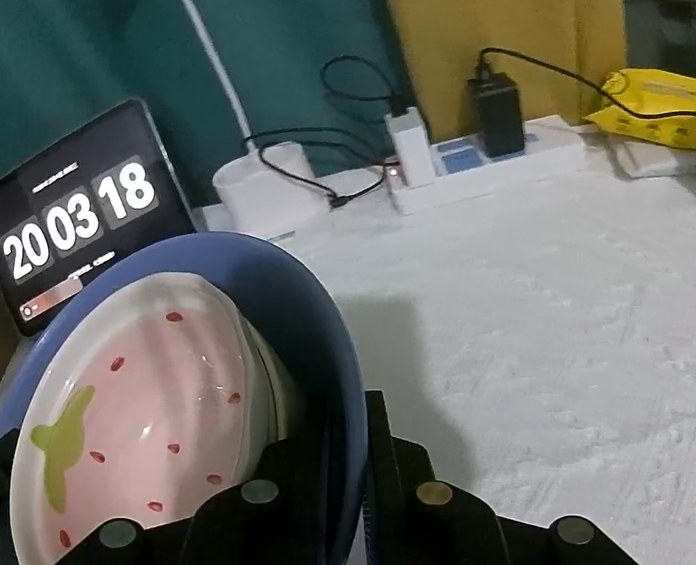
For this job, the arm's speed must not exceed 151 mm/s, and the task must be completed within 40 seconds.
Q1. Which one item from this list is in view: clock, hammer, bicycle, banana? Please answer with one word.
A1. Clock

Q2. depth of the point at (250, 257)
A rough figure will do.
A2. 6 inches

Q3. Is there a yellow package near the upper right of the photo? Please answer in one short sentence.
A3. Yes, there is a yellow package near the upper right.

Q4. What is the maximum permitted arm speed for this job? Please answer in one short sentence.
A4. The maximum permitted arm speed is 151 mm/s.

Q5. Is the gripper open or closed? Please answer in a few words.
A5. Nearly closed, around a rim.

